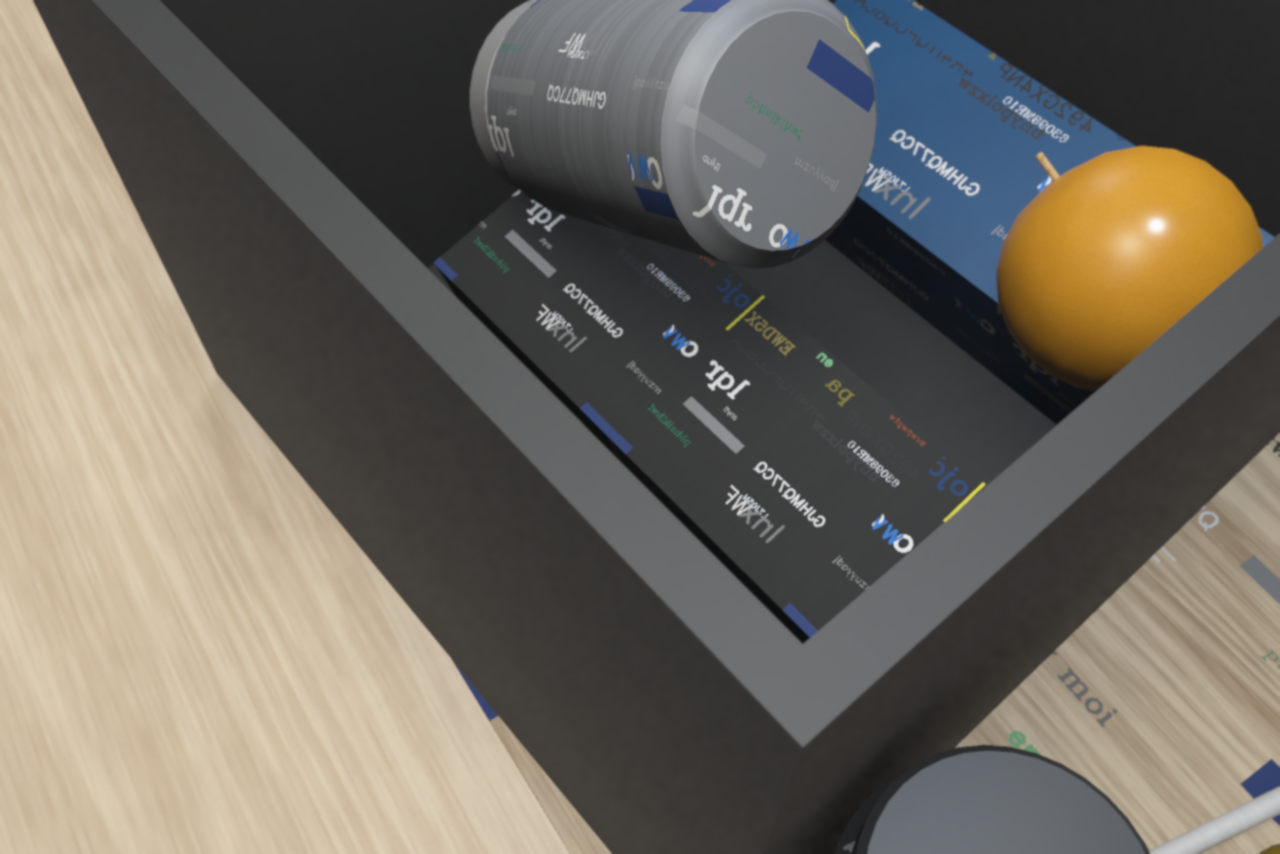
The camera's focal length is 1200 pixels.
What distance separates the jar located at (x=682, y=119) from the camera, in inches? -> Around 12 in.
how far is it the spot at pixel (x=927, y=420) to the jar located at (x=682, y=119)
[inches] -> Around 9 in.
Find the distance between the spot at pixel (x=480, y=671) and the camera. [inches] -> Around 15 in.
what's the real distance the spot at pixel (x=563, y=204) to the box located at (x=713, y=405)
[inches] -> Around 3 in.
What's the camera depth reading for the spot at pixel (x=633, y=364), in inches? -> Around 15 in.
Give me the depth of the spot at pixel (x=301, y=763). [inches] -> Around 16 in.
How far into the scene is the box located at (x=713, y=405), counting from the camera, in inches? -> Around 15 in.
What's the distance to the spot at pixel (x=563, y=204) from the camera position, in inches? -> Around 14 in.
